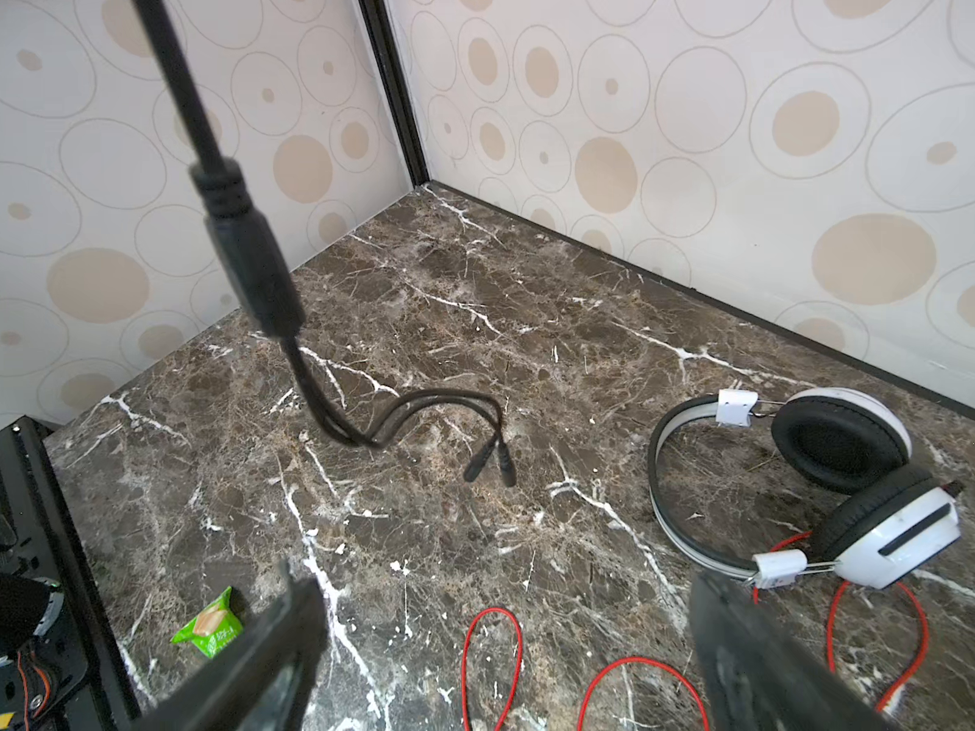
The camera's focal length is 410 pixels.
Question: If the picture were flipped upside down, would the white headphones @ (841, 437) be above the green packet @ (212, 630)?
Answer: no

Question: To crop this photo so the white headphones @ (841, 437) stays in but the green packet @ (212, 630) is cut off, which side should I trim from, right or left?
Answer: left

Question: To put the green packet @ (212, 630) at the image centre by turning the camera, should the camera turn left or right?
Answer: left

